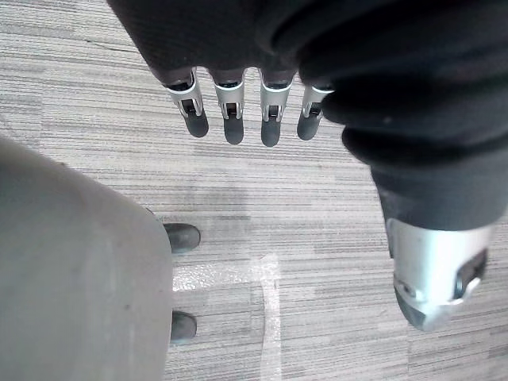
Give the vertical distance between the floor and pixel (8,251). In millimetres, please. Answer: about 576 millimetres
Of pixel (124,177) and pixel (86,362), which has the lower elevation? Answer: pixel (124,177)
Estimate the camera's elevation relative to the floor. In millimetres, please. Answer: about 655 millimetres
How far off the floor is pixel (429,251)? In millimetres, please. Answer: about 590 millimetres
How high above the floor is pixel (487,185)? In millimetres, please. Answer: about 608 millimetres
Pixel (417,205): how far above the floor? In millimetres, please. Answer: about 595 millimetres
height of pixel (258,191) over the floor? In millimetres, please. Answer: about 0 millimetres
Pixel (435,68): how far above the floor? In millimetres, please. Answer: about 614 millimetres
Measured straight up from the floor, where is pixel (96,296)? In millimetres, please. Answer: about 555 millimetres
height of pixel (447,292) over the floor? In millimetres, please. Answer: about 587 millimetres
